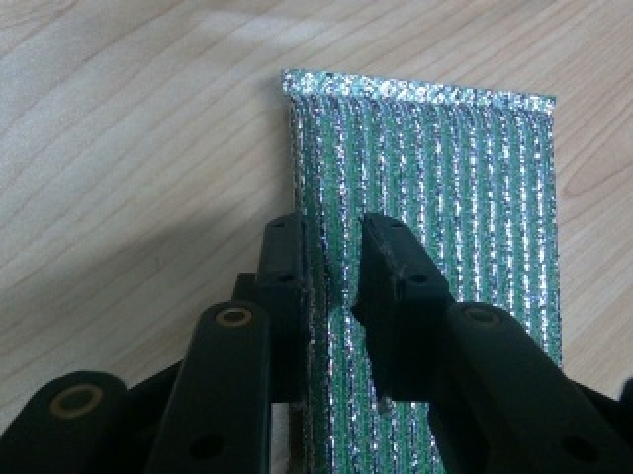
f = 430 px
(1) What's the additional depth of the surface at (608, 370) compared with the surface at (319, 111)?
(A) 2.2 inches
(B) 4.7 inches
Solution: A
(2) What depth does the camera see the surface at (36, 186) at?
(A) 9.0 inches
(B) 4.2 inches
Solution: B
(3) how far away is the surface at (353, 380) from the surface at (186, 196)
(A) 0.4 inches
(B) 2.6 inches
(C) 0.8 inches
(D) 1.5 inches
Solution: B
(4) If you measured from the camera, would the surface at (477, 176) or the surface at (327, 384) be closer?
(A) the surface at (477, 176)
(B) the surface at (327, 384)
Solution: B
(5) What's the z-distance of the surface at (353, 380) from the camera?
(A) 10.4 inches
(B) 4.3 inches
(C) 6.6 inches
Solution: B
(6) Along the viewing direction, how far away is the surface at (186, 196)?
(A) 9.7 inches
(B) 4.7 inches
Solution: B
